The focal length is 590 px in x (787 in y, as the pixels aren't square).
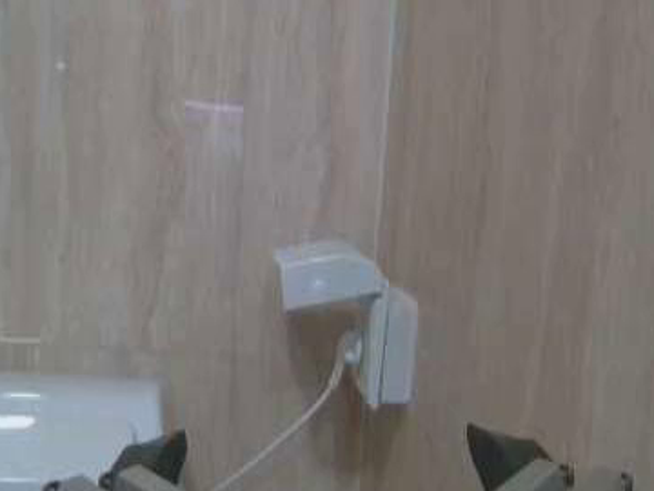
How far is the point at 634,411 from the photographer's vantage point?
32.4 cm

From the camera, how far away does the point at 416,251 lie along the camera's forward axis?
2.062 feet

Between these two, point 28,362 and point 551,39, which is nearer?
point 551,39

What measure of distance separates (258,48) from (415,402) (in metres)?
0.357

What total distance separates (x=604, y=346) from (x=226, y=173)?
0.461 meters

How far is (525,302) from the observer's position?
1.417ft

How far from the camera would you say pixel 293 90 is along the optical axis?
71.1 centimetres

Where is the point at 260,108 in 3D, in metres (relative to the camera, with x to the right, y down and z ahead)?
(-0.080, -0.123, 0.703)

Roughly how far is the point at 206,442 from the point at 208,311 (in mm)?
120

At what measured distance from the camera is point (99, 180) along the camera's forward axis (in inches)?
26.20

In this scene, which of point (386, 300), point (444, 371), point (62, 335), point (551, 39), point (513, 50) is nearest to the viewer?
point (551, 39)

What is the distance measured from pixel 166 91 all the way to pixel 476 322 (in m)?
0.405

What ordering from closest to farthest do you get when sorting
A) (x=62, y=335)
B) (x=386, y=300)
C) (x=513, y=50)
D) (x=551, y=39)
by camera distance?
(x=551, y=39) < (x=513, y=50) < (x=386, y=300) < (x=62, y=335)

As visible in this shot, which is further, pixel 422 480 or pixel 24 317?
pixel 24 317

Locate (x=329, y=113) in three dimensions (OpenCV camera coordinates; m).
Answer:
(0.002, -0.121, 0.723)

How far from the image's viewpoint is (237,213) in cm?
70.1

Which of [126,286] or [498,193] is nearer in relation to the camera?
[498,193]

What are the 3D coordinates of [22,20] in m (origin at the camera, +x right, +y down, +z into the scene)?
(-0.339, -0.187, 0.639)

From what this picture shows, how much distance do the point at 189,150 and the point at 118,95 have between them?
9.2 centimetres

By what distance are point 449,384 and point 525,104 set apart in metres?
0.199

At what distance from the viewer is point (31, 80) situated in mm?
644

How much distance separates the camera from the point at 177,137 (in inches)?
26.86

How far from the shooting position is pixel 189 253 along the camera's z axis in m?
0.691
